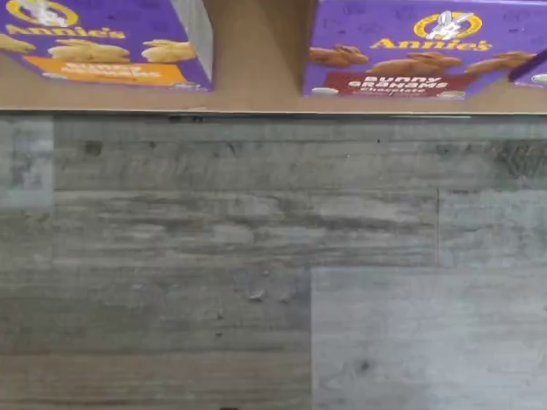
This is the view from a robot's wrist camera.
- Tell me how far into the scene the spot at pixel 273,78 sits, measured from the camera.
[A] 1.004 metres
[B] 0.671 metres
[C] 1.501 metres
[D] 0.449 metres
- D
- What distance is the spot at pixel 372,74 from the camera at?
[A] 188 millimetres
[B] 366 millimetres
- B
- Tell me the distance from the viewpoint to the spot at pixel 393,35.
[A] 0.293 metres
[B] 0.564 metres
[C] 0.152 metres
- A
